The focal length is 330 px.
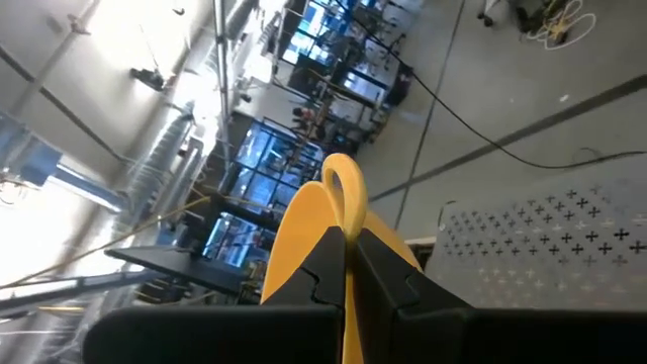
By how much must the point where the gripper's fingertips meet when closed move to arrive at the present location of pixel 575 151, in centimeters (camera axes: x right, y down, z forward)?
(115.9, -17.0, 138.3)

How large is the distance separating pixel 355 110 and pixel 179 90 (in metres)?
2.583

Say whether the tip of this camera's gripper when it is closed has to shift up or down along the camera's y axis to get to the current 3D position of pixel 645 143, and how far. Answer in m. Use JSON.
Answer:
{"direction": "up", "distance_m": 0.172}

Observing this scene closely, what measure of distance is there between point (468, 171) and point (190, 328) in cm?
244.5

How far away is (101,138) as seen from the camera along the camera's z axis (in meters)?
3.646

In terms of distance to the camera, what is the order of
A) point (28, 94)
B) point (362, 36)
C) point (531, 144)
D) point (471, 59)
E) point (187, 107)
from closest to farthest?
1. point (531, 144)
2. point (28, 94)
3. point (471, 59)
4. point (187, 107)
5. point (362, 36)

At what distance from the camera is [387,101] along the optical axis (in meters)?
4.479

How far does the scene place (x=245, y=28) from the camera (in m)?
5.107

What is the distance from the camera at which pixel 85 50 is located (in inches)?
116.38

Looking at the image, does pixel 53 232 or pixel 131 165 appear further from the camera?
pixel 131 165

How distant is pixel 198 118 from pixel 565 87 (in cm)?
463.5

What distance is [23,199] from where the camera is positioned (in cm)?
277.0

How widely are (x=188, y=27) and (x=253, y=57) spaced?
1.079m

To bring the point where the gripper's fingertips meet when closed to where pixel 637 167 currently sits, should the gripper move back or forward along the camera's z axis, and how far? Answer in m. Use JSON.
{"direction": "forward", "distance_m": 0.095}

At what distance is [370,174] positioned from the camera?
14.262 feet

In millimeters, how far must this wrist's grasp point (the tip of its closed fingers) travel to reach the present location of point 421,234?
2535

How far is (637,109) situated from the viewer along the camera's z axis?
1.298 m

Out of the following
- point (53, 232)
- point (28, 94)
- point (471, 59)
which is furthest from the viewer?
point (53, 232)

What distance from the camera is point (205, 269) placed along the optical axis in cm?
103.7

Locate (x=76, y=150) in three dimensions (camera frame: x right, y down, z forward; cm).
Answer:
(-249.7, -34.8, 332.7)

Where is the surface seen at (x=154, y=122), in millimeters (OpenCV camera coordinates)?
(-2267, -836, 4452)

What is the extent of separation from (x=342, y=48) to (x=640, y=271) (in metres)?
5.018

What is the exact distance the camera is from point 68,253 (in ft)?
11.661

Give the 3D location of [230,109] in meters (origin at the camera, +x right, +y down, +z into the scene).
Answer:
(-1.430, -1.188, 5.235)

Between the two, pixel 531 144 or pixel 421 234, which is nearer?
pixel 531 144

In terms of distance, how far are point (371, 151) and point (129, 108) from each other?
318.3 cm

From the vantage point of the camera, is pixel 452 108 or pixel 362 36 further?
pixel 362 36
